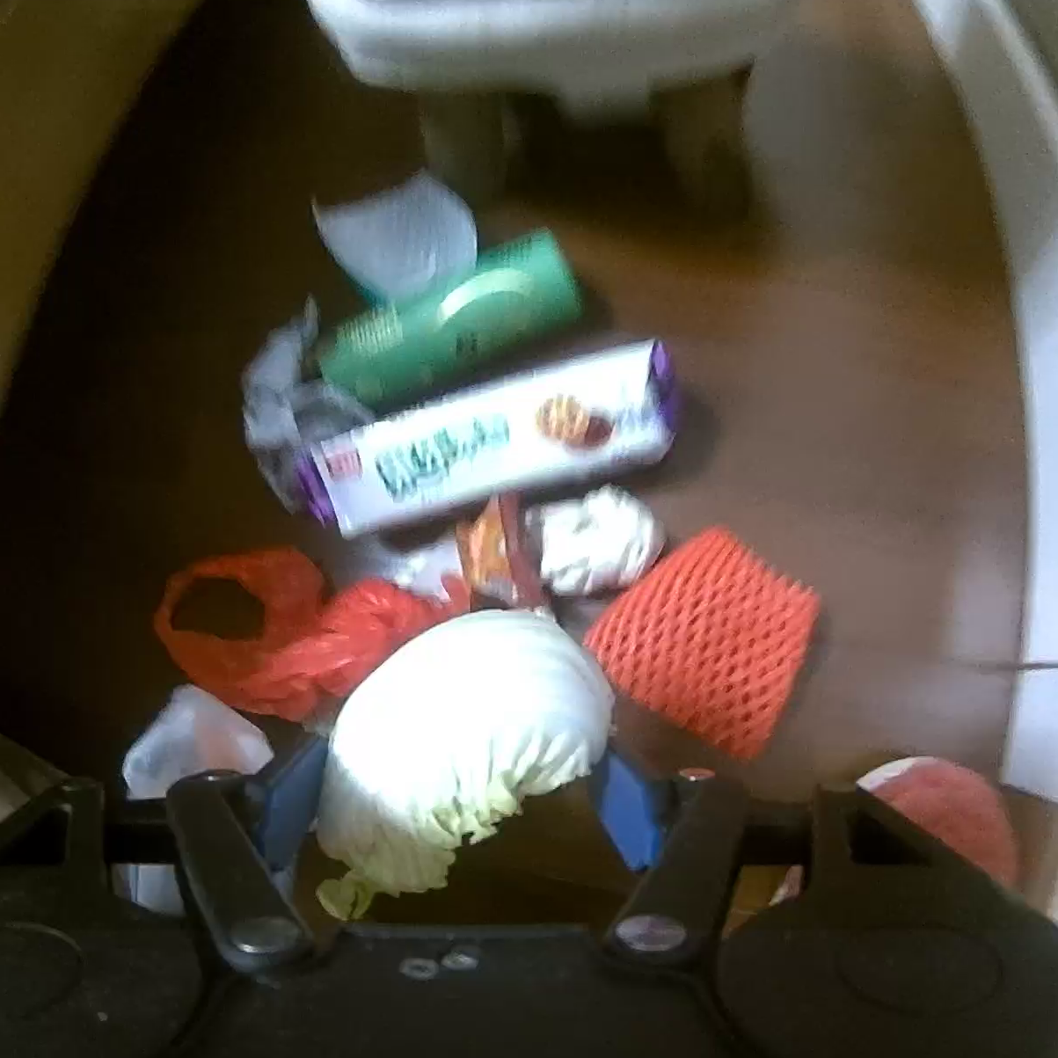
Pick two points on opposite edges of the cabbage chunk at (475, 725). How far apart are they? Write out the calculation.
Actual span ≈ 6.6 cm
Edge pixels: (319, 846), (580, 645)
Span in pixels = √((580 − 319)² + (846 − 645)²) = 329 px
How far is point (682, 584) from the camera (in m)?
0.282
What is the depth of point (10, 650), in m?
0.464
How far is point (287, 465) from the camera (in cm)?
33.6
